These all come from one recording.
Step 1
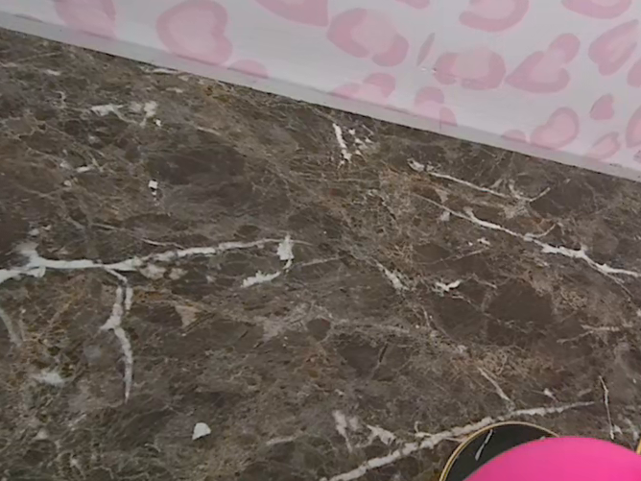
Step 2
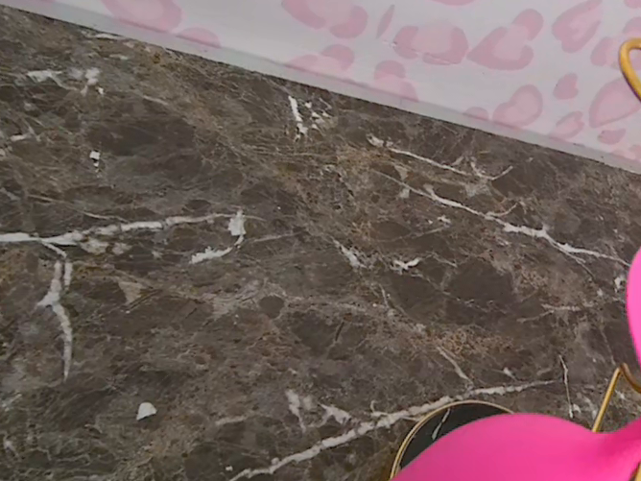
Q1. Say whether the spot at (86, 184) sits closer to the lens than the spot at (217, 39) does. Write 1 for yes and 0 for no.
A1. 1

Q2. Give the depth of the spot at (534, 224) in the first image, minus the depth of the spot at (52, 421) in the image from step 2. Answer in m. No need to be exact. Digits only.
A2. 0.22

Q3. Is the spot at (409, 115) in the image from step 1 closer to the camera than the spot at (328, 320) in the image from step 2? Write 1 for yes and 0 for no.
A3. 0

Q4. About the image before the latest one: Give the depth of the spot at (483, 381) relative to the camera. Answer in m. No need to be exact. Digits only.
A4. 0.49

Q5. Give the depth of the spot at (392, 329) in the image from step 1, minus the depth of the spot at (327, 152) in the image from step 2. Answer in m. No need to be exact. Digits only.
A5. -0.08

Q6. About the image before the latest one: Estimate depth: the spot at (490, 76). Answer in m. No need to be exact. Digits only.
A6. 0.65

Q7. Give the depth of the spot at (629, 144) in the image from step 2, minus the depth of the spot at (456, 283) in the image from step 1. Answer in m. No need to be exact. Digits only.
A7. 0.24

